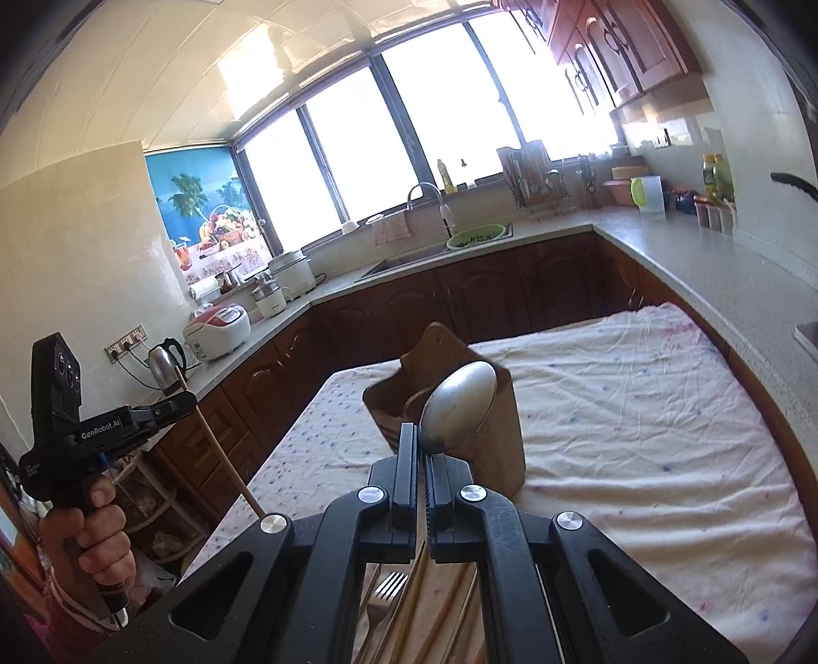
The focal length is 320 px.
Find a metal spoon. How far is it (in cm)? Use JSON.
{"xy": [460, 406], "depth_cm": 10.6}
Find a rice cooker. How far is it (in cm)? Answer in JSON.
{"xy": [217, 327], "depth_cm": 114.8}
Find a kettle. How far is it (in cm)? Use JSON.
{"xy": [166, 363], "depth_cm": 109.6}
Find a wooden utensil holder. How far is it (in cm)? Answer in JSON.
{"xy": [492, 440], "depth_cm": 25.3}
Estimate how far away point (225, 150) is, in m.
1.821
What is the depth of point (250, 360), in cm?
121.0
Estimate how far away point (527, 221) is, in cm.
146.6
